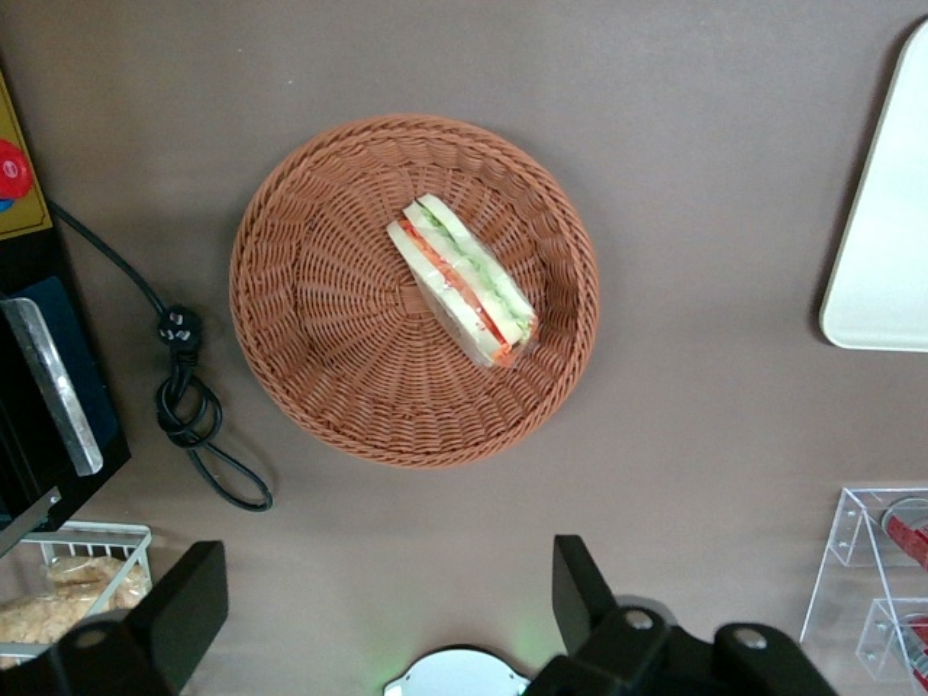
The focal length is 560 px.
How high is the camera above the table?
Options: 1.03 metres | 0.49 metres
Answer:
0.49 metres
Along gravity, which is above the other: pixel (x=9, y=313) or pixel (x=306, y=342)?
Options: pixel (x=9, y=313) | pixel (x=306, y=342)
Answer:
pixel (x=9, y=313)
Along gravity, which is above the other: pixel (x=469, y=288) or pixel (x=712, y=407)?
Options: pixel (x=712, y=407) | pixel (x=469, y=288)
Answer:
pixel (x=469, y=288)
